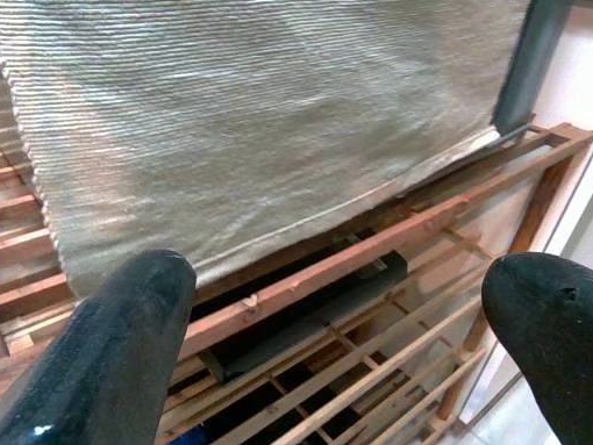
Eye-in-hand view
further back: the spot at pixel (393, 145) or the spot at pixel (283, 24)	spot at pixel (393, 145)
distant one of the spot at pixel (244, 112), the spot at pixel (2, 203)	spot at pixel (2, 203)
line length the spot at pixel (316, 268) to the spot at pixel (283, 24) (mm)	143
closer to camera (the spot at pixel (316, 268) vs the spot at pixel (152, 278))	spot at pixel (152, 278)
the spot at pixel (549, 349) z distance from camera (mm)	80
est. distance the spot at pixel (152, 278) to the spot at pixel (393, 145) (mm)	225
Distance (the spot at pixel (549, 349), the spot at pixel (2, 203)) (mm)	333
